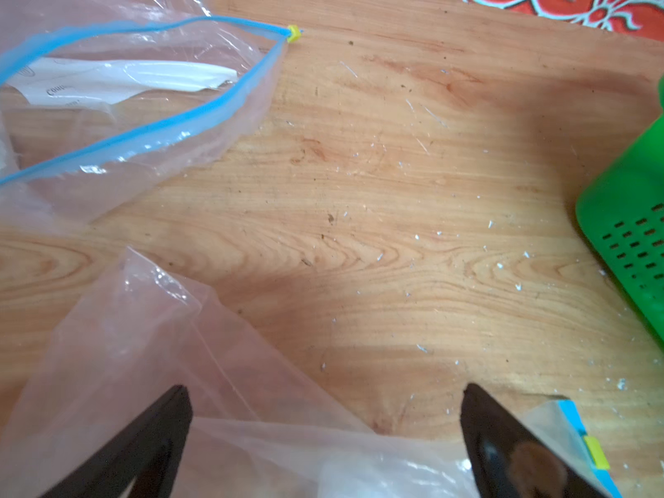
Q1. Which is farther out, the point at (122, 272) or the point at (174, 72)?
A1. the point at (174, 72)

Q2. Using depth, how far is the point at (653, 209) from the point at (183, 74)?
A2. approximately 337 mm

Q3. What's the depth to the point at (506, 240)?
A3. approximately 214 mm

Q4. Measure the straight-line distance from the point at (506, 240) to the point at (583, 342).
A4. approximately 78 mm

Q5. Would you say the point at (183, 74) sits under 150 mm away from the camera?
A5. nope

